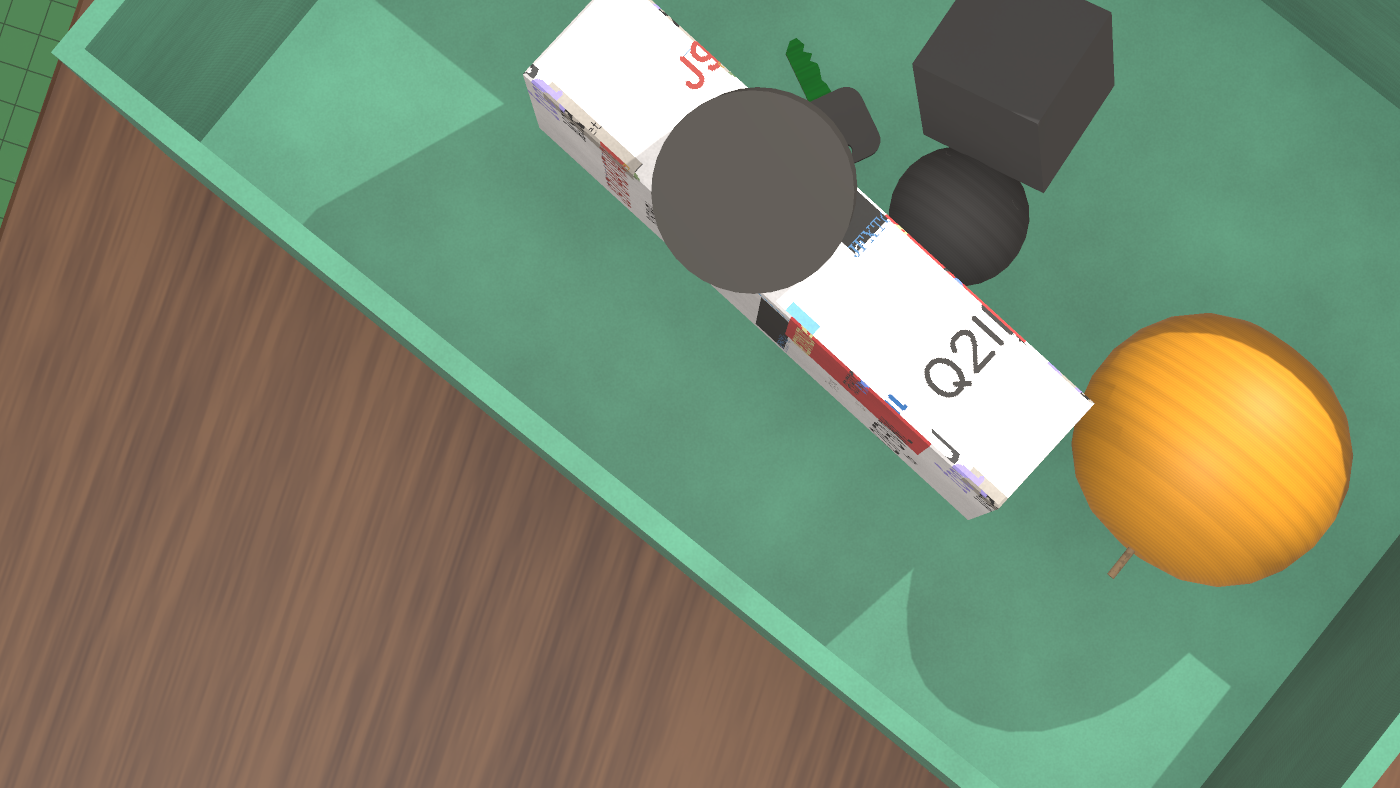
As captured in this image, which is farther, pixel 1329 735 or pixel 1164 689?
pixel 1164 689

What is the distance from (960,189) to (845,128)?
0.06 metres

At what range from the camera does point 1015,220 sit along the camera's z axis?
896mm

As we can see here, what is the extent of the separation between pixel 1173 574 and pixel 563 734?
194 mm

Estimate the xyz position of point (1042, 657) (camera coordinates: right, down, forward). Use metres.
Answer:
(0.106, 0.081, 0.922)

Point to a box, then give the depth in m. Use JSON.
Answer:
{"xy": [851, 308], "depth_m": 0.836}

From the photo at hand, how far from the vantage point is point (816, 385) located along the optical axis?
3.045 feet

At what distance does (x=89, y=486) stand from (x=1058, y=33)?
0.33 m

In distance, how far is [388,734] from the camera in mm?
923

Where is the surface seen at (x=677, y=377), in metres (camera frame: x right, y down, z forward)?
(-0.007, -0.005, 0.928)

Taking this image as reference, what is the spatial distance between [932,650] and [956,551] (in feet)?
0.10

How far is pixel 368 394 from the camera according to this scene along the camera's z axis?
3.053 feet

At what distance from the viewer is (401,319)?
2.499ft

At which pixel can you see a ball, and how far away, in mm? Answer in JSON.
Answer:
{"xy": [962, 213], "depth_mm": 889}

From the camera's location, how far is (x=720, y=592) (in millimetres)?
756

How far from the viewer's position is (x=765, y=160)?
31.83 inches

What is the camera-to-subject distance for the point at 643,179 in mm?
839

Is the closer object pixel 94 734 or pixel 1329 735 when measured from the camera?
pixel 1329 735

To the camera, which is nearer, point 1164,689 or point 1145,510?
point 1145,510
